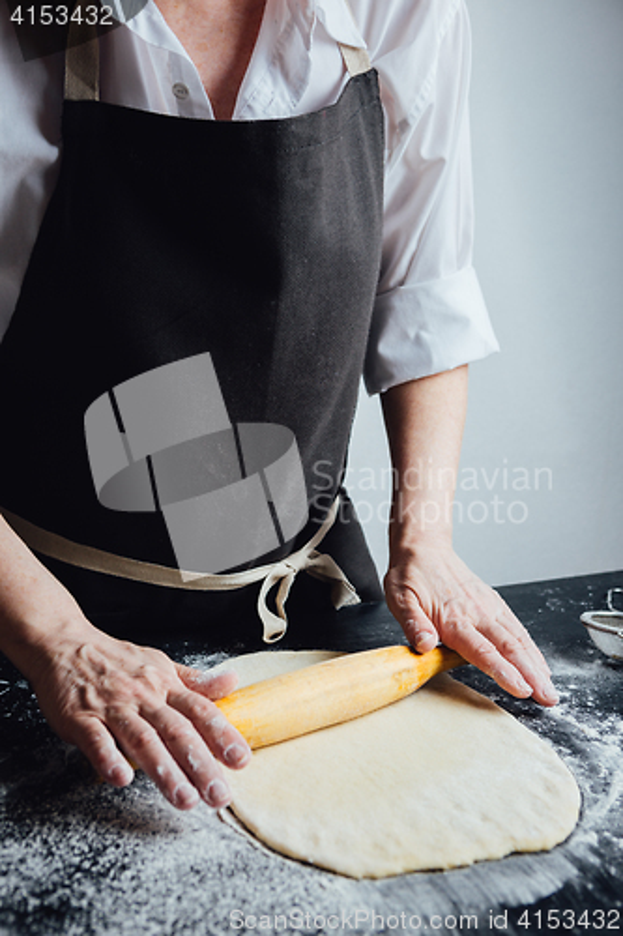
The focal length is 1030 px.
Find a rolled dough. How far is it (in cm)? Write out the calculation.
Position in the image: (405, 783)
Opposite edges: (229, 772), (577, 794)
Span in pixels = √((577 - 229)² + (794 - 772)²) = 349 px
Actual span ≈ 27.0 cm
Depth = focal length · actual span / span in pixels = 1030 · 27.0 / 349 = 79.7 cm
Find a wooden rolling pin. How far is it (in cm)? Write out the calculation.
Position in the image: (330, 691)
Opposite edges: (231, 721), (459, 656)
Span in pixels = √((459 - 231)² + (721 - 656)²) = 237 px
Actual span ≈ 19.7 cm
Depth = focal length · actual span / span in pixels = 1030 · 19.7 / 237 = 85.6 cm
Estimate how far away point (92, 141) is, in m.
0.87
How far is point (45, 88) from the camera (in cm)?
85.8
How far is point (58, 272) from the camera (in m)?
0.88
